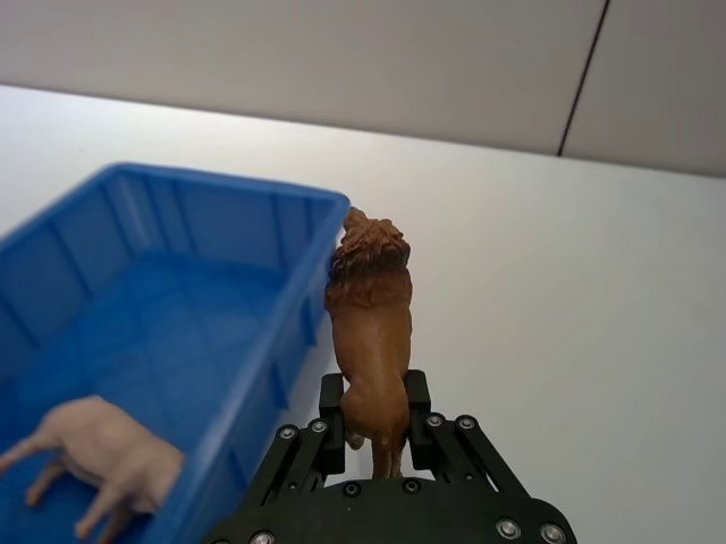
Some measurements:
[request] Would you mind estimating how wide the brown lion doll near (370,307) is (inches)?
[reply] 1 inch
[request] please estimate depth for the brown lion doll near (370,307)
Options: 7 inches | 4 inches | 11 inches
[reply] 7 inches
[request] Tell me how far into the scene the pink figurine near (96,452) sits, measured from the camera.
Options: 7 inches | 13 inches | 4 inches | 3 inches
[reply] 7 inches
[request] Looking at this picture, how long is the brown lion doll near (370,307)?
Options: 6 inches | 11 inches | 19 inches | 3 inches
[reply] 3 inches
